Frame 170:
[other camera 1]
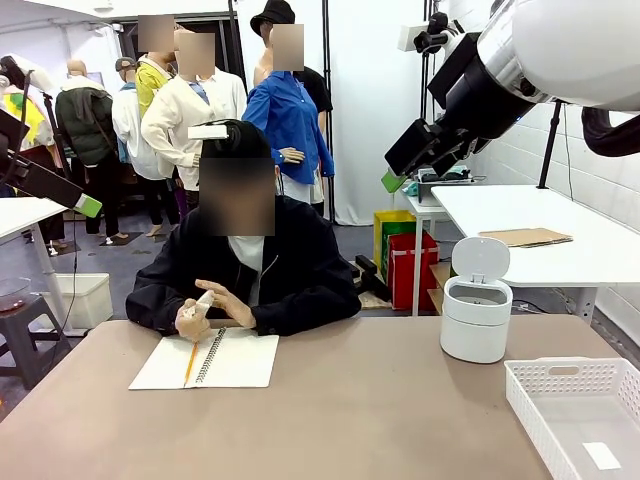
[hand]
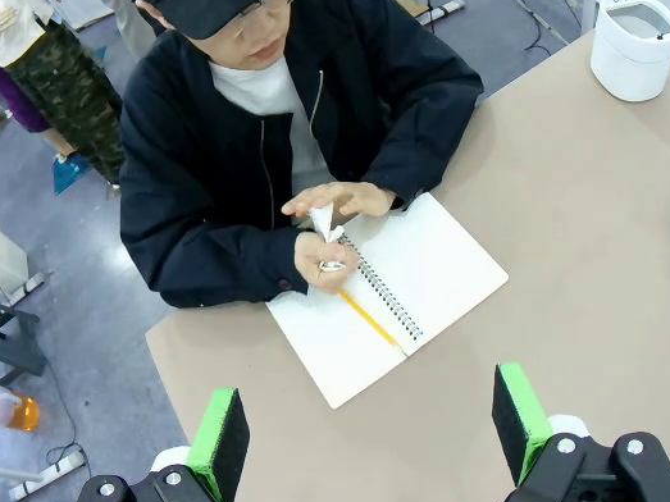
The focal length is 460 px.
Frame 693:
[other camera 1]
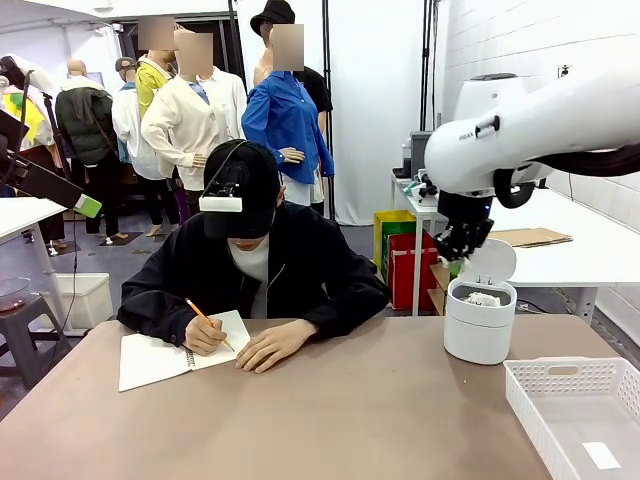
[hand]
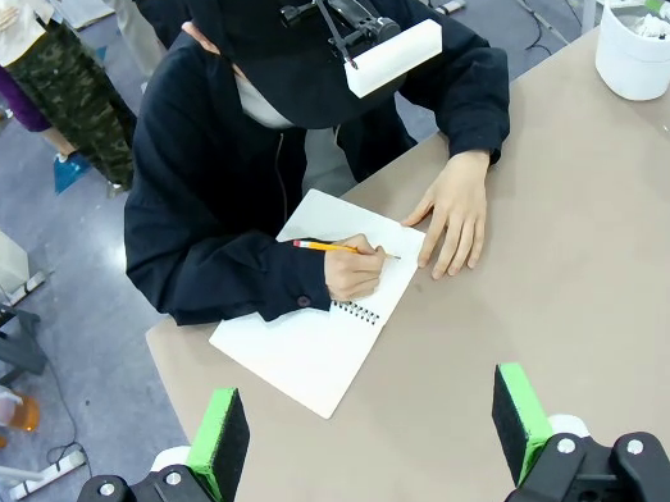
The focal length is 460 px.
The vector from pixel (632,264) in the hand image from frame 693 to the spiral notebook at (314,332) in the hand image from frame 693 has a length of 0.437m.
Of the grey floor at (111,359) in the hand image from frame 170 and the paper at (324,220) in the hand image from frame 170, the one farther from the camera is the grey floor.
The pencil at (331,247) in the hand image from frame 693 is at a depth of 0.577m.
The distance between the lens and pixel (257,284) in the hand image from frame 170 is 0.591m.
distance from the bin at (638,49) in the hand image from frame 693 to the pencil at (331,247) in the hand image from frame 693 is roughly 0.542m
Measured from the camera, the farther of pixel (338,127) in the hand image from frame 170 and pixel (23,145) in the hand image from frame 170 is pixel (23,145) in the hand image from frame 170.
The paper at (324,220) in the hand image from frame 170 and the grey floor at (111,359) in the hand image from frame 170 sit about 1.538m from each other.
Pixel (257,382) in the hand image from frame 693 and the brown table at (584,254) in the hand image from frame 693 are 0.465m apart.
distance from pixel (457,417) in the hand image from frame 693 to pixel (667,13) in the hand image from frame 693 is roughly 0.695m
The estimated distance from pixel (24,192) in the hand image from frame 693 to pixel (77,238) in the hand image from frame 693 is 0.730m.
